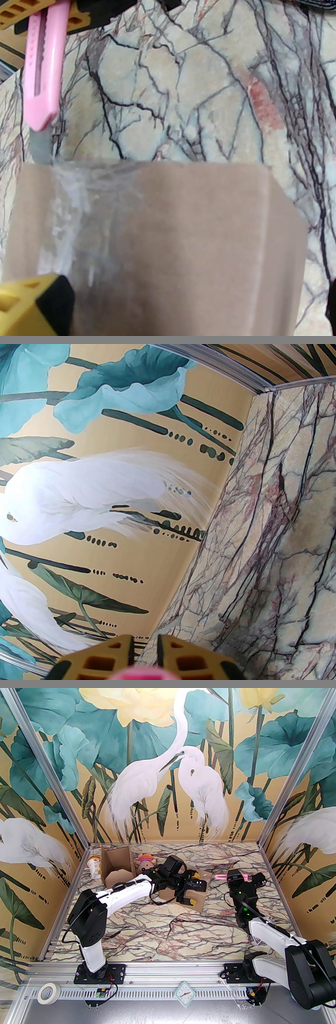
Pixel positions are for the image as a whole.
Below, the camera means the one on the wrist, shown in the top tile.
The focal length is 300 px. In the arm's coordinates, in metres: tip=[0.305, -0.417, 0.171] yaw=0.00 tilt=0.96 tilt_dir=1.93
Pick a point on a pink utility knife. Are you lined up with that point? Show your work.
Pink utility knife: at (43, 70)
Spot straight below the gripper: (185, 285)
Error right in the picture ≈ -0.065 m
Error up in the picture ≈ 0.092 m
Picture right, in the arm's axes = (cos(yaw), sin(yaw)) = (cos(0.00), sin(0.00)) = (1.000, 0.000)
Picture up, in the arm's axes = (-sin(yaw), cos(yaw)) = (0.000, 1.000)
Move = error right × picture right + error up × picture up = -0.065 × (1.000, 0.000) + 0.092 × (0.000, 1.000) = (-0.065, 0.092) m
Target = tip + move = (0.305, -0.417) + (-0.065, 0.092) = (0.240, -0.325) m
Distance to move = √((-0.065)² + 0.092²) = 0.113 m
Lined up (within 0.02 m)? 0.113 ≥ 0.02, so no
